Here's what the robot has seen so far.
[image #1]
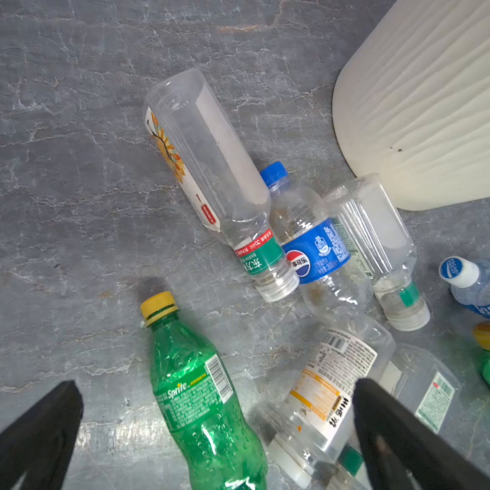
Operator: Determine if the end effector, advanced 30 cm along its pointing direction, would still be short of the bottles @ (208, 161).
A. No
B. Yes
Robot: A. No
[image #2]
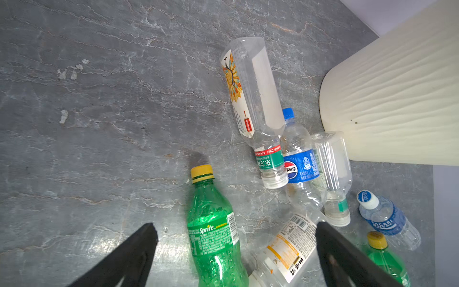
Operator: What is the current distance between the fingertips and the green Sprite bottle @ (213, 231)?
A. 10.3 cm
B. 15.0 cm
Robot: A. 10.3 cm
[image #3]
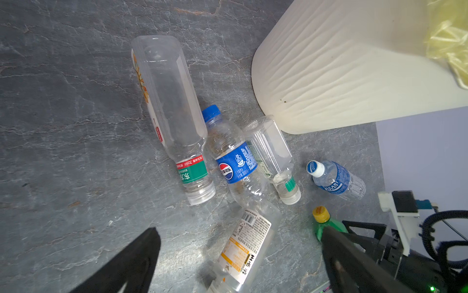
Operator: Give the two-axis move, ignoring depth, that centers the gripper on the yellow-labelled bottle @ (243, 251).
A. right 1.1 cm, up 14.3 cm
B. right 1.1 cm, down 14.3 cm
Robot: B. right 1.1 cm, down 14.3 cm
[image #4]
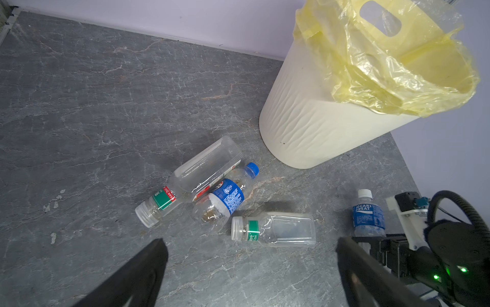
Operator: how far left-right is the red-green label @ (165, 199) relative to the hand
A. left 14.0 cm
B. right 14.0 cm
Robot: A. left 14.0 cm
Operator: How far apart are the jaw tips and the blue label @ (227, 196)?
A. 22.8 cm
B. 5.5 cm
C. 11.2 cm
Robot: A. 22.8 cm
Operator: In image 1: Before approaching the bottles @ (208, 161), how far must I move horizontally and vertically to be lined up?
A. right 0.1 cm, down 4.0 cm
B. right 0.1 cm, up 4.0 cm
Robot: B. right 0.1 cm, up 4.0 cm
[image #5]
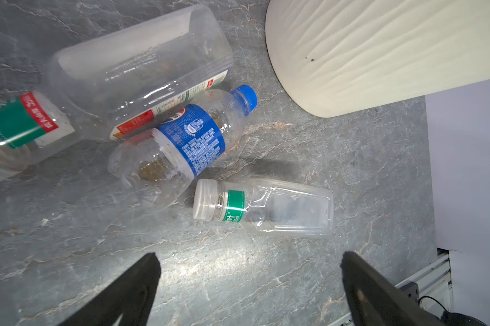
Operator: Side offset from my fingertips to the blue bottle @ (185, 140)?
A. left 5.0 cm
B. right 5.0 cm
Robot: A. left 5.0 cm
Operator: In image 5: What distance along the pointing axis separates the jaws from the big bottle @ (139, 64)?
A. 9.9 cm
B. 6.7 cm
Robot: A. 9.9 cm
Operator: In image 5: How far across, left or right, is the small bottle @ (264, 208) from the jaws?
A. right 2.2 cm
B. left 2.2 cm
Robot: A. right 2.2 cm
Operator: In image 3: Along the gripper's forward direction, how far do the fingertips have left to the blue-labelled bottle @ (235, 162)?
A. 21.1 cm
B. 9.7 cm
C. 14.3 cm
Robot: C. 14.3 cm
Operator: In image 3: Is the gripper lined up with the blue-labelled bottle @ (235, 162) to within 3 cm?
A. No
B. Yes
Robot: A. No
